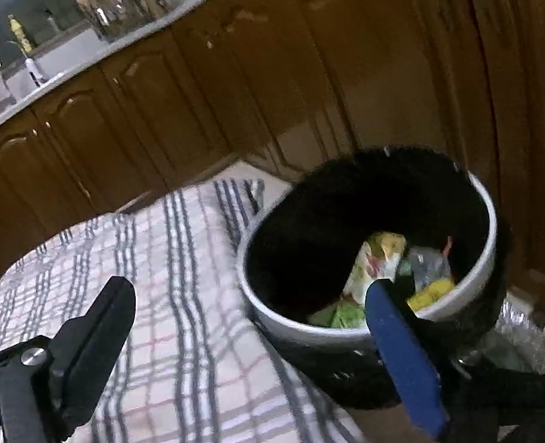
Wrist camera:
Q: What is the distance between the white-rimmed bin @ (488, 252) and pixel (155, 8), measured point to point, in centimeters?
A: approximately 198.0 centimeters
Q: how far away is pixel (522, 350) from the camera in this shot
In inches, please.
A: approximately 14.9 inches
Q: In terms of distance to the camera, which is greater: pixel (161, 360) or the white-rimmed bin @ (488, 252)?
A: pixel (161, 360)
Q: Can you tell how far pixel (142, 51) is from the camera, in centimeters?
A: approximately 138.9 centimeters
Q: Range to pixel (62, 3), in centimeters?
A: approximately 161.5 centimeters
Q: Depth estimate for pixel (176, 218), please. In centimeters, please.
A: approximately 45.8 centimeters
